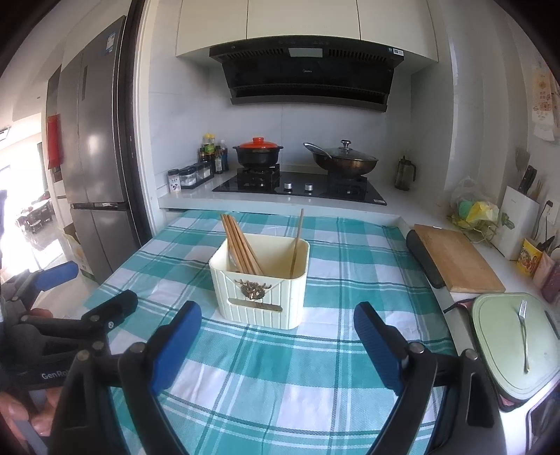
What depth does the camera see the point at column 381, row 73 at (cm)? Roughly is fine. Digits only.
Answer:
72
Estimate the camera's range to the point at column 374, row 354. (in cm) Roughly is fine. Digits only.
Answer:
9
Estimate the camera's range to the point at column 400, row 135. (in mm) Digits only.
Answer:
1010
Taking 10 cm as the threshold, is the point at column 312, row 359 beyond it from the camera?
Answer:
yes
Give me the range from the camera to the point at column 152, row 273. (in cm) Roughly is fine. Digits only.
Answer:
50
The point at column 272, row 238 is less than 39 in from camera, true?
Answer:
yes
